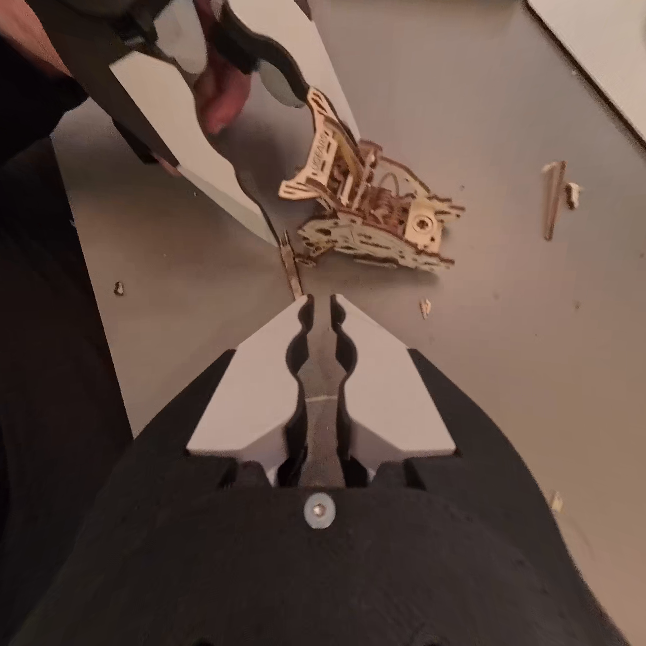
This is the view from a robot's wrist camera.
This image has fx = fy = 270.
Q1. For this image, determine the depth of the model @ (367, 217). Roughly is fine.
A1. 15 cm

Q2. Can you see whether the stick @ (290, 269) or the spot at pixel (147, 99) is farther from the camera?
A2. the stick @ (290, 269)

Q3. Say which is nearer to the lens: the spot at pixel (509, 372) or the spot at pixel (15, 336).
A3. the spot at pixel (509, 372)

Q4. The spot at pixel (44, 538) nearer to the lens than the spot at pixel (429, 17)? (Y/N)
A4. Y

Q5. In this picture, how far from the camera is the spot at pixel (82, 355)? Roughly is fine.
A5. 20 cm

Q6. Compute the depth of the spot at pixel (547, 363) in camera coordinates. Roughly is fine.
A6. 16 cm

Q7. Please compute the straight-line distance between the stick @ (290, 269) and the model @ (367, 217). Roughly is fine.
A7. 7 cm

